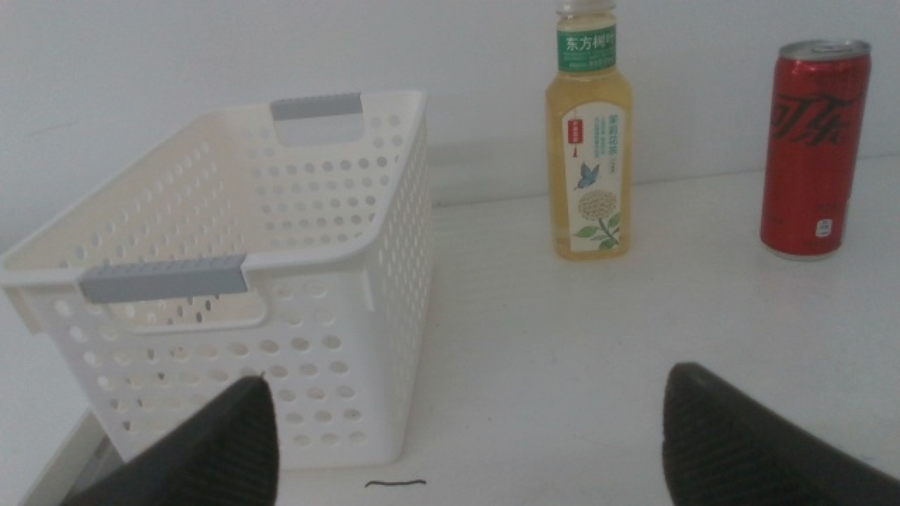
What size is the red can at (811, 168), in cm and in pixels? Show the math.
True size ~ 15.3 cm
Edges: (802, 259), (825, 41)
Apparent size = sqrt((825 - 802)**2 + (259 - 41)**2) = 219 px
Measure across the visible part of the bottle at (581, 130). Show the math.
True size ~ 5.8 cm
Edges: (546, 130), (630, 130)
Apparent size = 630 - 546 = 84 px
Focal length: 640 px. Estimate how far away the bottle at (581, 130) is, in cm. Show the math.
Distance from the camera = focal length * true size / apparent size = 640 * 5.8 / 84 = 44.2 cm
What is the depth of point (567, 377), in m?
0.389
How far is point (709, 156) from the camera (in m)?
0.621
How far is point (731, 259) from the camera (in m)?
0.489
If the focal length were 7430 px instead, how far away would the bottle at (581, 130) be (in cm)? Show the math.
Distance from the camera = focal length * true size / apparent size = 7430 * 5.8 / 84 = 513.0 cm
